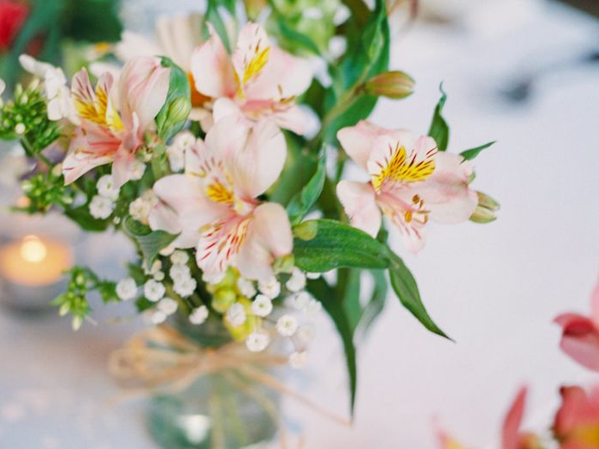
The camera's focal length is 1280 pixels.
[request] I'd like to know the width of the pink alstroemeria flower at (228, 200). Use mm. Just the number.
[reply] 57
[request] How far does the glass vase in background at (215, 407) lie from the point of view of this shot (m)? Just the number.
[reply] 0.565
